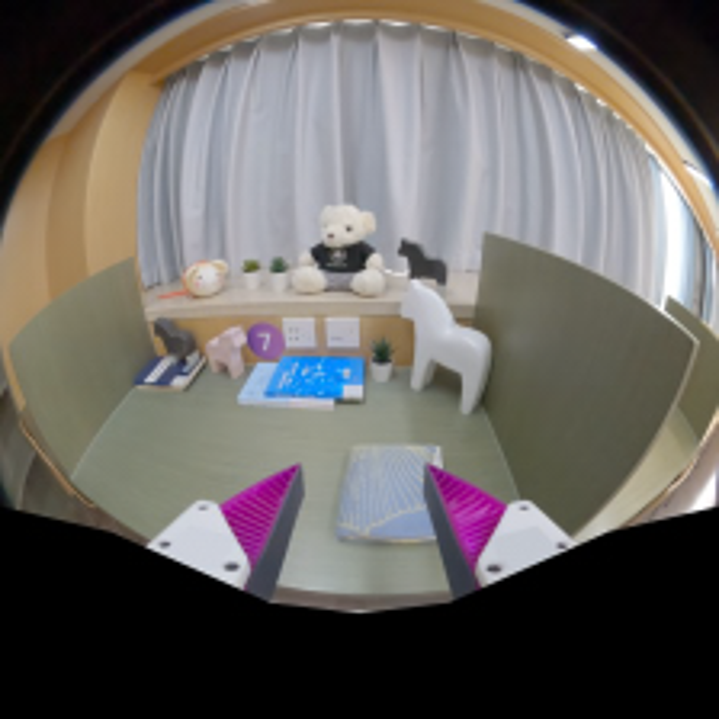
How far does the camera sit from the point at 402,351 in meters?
0.771

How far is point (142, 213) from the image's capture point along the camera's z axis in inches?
34.54

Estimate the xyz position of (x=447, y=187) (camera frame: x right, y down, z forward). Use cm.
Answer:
(35.2, -68.5, 93.6)

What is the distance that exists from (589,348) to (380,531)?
0.388 metres

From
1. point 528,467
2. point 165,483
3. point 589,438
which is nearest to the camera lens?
point 589,438

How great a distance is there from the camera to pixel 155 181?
2.631 feet

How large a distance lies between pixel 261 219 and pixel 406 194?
0.607 m

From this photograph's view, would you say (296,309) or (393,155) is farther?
(393,155)

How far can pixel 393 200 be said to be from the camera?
0.870 meters

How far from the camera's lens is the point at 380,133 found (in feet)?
2.614

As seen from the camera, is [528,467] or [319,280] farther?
[319,280]

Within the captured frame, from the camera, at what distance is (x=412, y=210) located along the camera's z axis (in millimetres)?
887

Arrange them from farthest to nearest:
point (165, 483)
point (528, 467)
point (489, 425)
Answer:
1. point (489, 425)
2. point (165, 483)
3. point (528, 467)

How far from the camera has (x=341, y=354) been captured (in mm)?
781

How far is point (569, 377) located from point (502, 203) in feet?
3.081

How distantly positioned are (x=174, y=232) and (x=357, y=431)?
1.180m

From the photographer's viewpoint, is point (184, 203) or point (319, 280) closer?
point (319, 280)

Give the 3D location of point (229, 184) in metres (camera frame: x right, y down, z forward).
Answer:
(-0.493, -0.657, 0.821)

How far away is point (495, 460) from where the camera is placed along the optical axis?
492mm

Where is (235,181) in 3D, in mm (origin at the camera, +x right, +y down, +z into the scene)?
(-479, -684, 842)

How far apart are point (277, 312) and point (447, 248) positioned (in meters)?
0.734

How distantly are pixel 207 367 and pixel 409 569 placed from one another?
786 mm

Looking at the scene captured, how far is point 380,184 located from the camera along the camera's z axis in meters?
0.916
